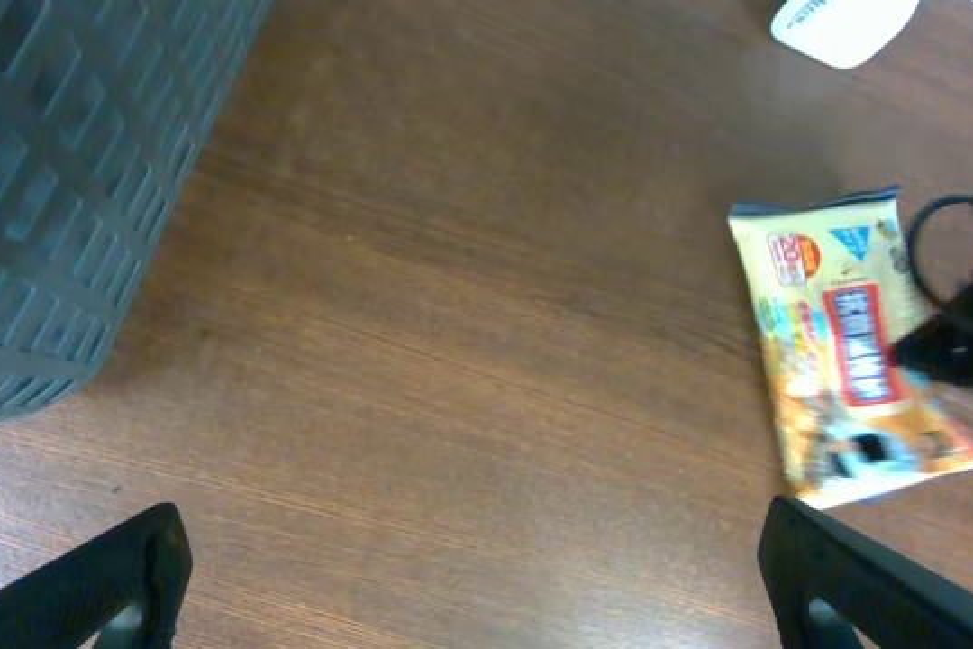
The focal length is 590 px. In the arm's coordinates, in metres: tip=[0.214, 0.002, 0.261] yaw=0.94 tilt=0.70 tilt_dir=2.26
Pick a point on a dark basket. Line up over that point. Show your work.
Dark basket: at (63, 91)
Going straight down, the gripper lands at: (382, 475)
Error right in the image ≈ -0.117 m
Error up in the image ≈ 0.124 m
Image right, in the arm's axes = (cos(yaw), sin(yaw)) = (cos(0.94), sin(0.94)) = (0.590, 0.808)
Image up, in the arm's axes = (-sin(yaw), cos(yaw)) = (-0.808, 0.590)
Move = error right · image right + error up · image up = -0.117 · (0.590, 0.808) + 0.124 · (-0.808, 0.590) = (-0.169, -0.021) m
Target = tip + move = (0.214, 0.002) + (-0.169, -0.021) = (0.045, -0.019) m
Distance to move = √((-0.169)² + (-0.021)²) = 0.170 m
Lined up before moving (within 0.02 m)? 0.170 ≥ 0.02, so no
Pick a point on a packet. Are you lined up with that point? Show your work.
Packet: at (871, 438)
Going straight down, the gripper lands at: (382, 475)
Error right in the image ≈ 0.330 m
Error up in the image ≈ 0.025 m
Image right, in the arm's axes = (cos(yaw), sin(yaw)) = (cos(0.94), sin(0.94)) = (0.590, 0.808)
Image up, in the arm's axes = (-sin(yaw), cos(yaw)) = (-0.808, 0.590)
Move = error right · image right + error up · image up = 0.330 · (0.590, 0.808) + 0.025 · (-0.808, 0.590) = (0.175, 0.281) m
Target = tip + move = (0.214, 0.002) + (0.175, 0.281) = (0.389, 0.283) m
Distance to move = √(0.175² + 0.281²) = 0.331 m
Lined up (within 0.02 m)? 0.331 ≥ 0.02, so no
